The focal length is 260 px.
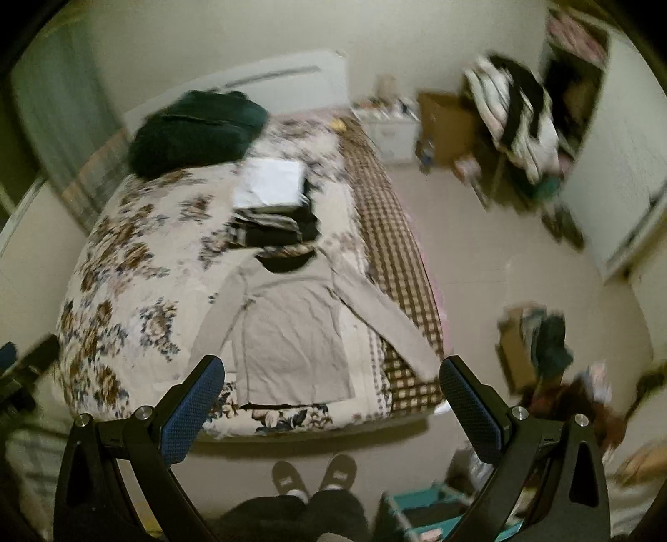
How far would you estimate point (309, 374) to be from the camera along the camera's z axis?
0.633 metres

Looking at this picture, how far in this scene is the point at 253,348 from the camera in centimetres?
67.0

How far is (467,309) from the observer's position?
1162 millimetres

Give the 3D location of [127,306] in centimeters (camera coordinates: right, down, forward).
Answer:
(-77.9, 8.9, 76.1)

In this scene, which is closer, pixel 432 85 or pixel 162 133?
pixel 162 133

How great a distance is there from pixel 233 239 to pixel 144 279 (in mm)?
420

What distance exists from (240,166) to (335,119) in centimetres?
68.1

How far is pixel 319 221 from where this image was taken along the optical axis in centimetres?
87.4

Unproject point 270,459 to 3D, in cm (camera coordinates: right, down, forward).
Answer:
(-24.6, 72.5, 85.9)

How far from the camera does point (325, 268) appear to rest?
77.6 centimetres

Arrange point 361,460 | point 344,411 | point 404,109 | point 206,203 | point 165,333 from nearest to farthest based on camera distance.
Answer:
point 344,411
point 165,333
point 361,460
point 206,203
point 404,109

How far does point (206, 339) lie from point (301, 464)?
0.639 m

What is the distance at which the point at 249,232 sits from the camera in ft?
2.619

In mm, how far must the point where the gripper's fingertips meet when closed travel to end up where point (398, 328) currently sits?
564

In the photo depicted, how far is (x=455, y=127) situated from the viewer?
1.387 meters

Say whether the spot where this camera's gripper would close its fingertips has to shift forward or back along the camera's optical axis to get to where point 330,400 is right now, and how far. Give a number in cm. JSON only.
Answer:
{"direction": "forward", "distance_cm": 47.1}

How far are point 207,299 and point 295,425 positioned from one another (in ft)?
1.544

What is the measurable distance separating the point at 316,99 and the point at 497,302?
171.3cm

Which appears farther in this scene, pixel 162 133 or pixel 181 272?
pixel 162 133

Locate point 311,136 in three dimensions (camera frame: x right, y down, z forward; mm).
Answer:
(-102, -798, 1237)

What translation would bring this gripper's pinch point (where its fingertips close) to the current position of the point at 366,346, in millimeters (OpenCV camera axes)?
(93, 128, 523)

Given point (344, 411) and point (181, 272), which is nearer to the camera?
point (344, 411)

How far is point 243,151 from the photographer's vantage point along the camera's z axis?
115.8cm

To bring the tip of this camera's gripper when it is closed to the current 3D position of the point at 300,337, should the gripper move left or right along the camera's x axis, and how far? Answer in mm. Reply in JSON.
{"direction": "left", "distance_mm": 79}

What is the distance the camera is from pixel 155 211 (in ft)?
3.323

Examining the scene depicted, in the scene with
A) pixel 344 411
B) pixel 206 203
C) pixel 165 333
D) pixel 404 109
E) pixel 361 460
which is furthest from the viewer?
pixel 404 109

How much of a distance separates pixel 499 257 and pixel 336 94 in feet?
4.956
